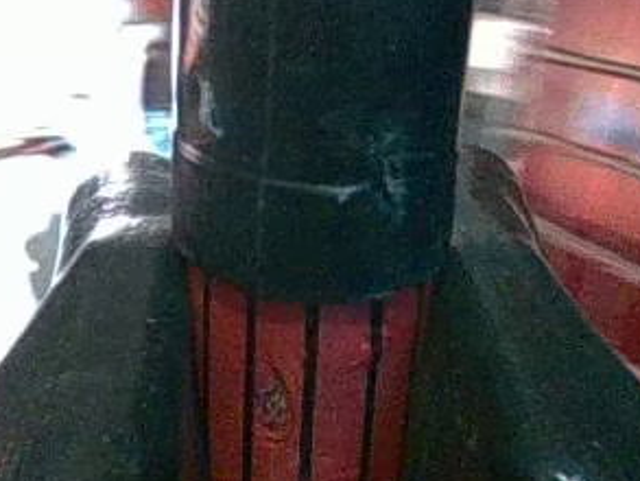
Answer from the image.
If I'm looking through this camera, how far away is the point at (322, 176) in cm? 6.5 centimetres.
Give me the range from the camera to the point at (103, 298). [cm] 6.9 centimetres.
The point at (562, 307) and the point at (525, 361): distance in cm? 0.8 centimetres.
How long would a straight line from the point at (392, 25) to the point at (322, 176) be in cm? 1.2 centimetres.
If I'm looking through this camera, how far away is the point at (359, 241) in cm? 6.6 centimetres.
